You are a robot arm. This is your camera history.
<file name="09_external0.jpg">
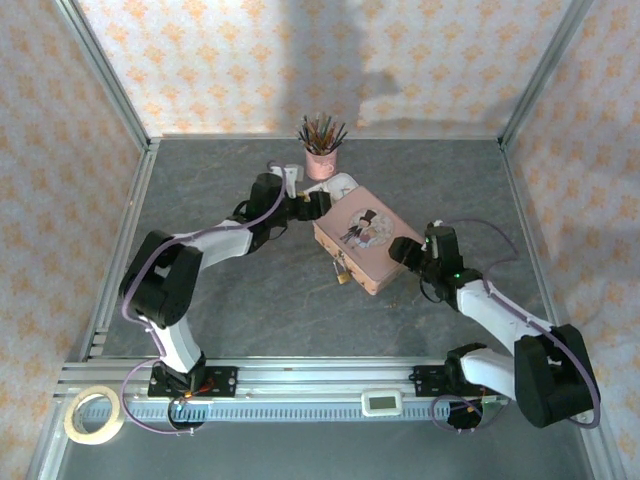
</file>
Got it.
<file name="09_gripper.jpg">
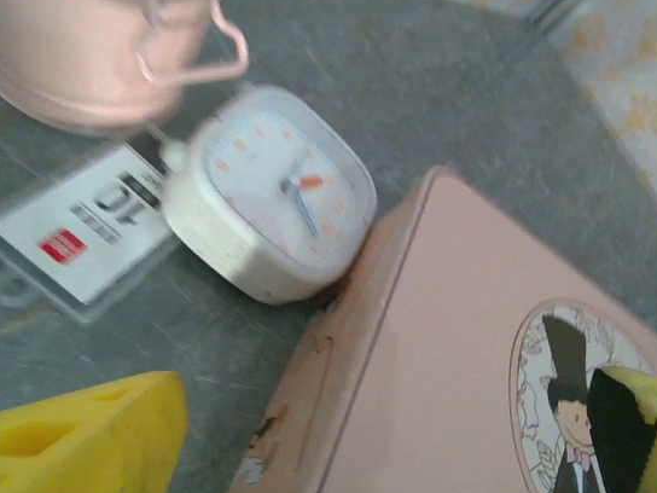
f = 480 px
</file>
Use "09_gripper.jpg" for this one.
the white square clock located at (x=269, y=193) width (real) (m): 0.090
